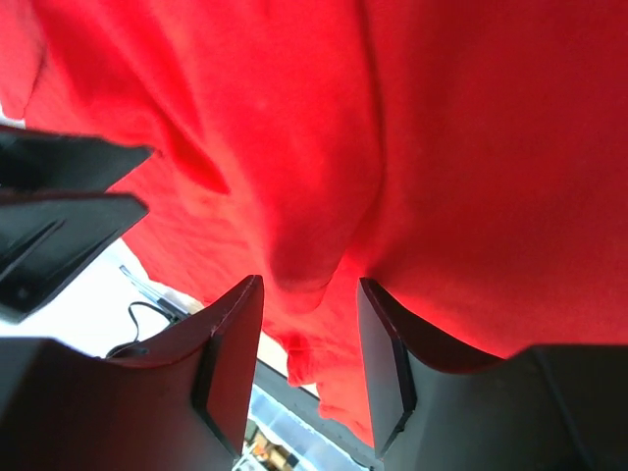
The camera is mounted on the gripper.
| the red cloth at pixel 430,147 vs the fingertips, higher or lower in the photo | Higher. |
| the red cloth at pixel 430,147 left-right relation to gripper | Right. |
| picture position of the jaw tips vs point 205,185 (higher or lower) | Lower. |
